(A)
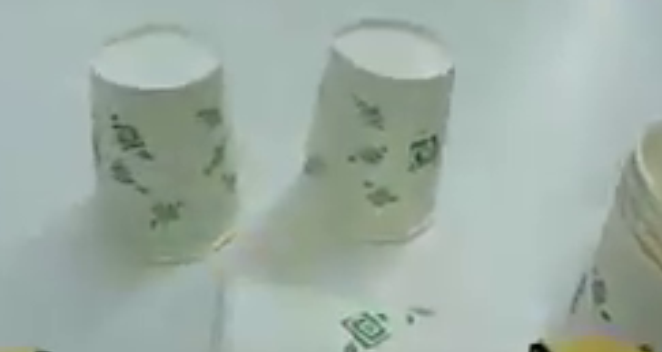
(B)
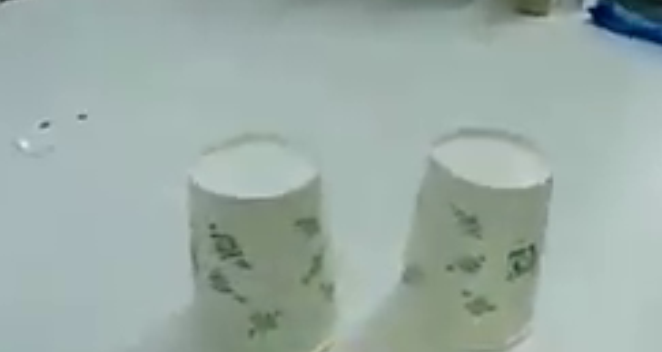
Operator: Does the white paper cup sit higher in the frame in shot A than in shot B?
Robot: Yes.
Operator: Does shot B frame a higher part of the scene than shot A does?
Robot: Yes.
